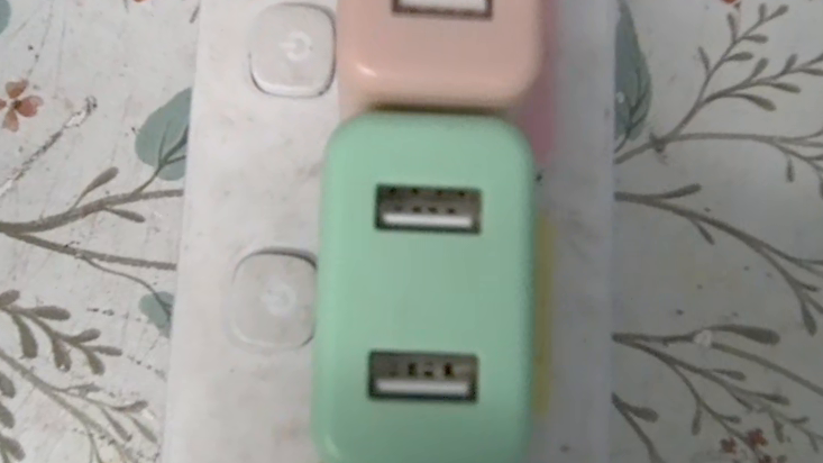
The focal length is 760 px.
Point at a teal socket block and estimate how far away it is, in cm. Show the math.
Pixel: (424, 237)
Opposite edges: (318, 295), (534, 301)
Size in the image = √((534 − 318)² + (301 − 295)²) = 216 px
Physical size ≈ 2.5 cm
Depth = focal length × physical size ÷ size in the image = 760 × 2.5 ÷ 216 = 8.8 cm
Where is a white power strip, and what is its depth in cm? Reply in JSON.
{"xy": [237, 457], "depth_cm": 12.8}
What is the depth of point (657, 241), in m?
0.165
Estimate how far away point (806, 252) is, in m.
0.166
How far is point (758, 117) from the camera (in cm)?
17.0
